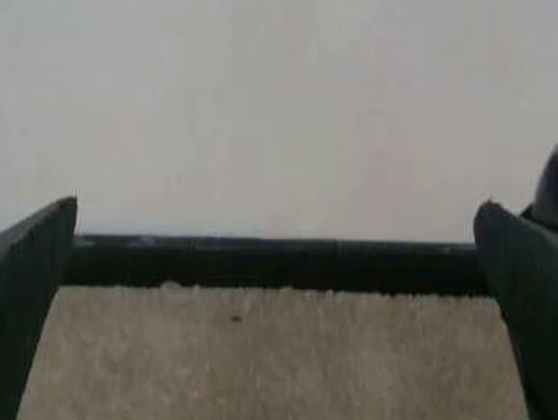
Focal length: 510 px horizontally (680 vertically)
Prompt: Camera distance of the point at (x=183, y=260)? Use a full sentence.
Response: The point at (x=183, y=260) sits 521 mm from the camera.

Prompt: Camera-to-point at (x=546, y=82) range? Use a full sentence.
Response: From where the picture was taken, the point at (x=546, y=82) is about 427 mm away.

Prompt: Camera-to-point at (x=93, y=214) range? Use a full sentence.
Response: The estimated depth of the point at (x=93, y=214) from the camera is 486 mm.

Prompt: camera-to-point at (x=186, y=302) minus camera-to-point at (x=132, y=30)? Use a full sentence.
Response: The range offset of the point at (x=186, y=302) beyond the point at (x=132, y=30) is 144 mm.

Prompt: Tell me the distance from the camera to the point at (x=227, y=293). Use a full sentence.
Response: The point at (x=227, y=293) lies at roughly 542 mm from the camera.

